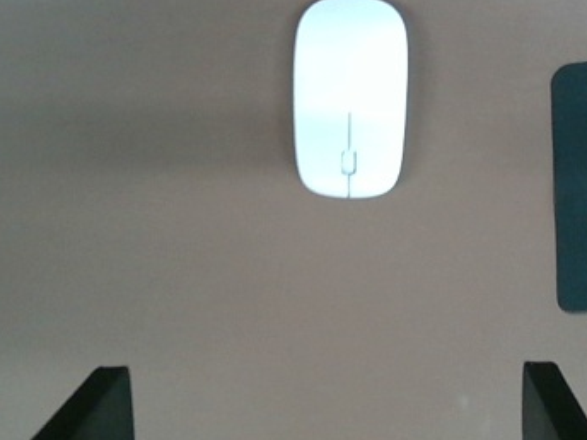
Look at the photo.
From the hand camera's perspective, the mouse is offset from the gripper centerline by 7cm up.
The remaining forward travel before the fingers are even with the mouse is 19cm.
